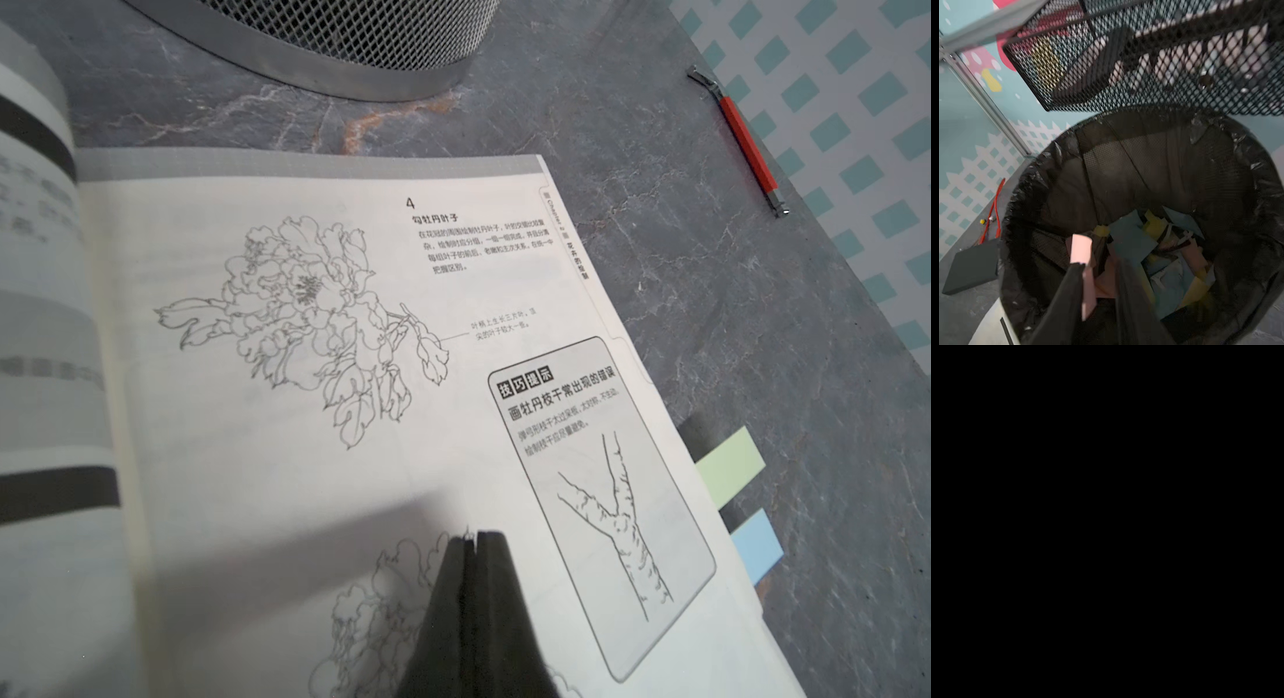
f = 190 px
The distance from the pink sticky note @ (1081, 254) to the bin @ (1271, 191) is 14.5 cm.
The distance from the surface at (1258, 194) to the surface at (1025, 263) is 22.1 cm.
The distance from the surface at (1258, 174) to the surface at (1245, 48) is 8.9 cm.
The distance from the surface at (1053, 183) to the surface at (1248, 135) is 23.4 cm.
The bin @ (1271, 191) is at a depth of 14.9 cm.
